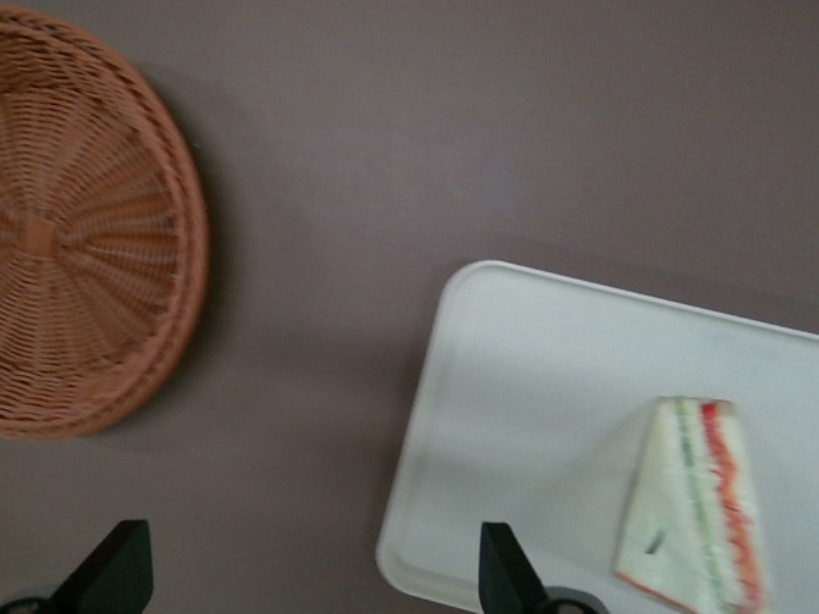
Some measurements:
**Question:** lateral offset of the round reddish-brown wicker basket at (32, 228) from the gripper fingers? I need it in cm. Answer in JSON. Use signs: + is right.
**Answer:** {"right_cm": -23.6}

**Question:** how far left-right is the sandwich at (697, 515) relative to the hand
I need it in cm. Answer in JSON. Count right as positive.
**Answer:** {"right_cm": 22.0}

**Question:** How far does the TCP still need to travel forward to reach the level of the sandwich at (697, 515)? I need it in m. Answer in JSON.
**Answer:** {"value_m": 0.167}

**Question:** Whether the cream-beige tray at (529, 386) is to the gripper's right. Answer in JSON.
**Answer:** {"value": true}

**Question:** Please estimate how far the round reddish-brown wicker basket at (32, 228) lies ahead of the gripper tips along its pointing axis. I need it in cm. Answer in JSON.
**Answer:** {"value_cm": 28.0}

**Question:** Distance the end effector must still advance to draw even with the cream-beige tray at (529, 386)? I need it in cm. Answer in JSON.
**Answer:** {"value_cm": 24.2}

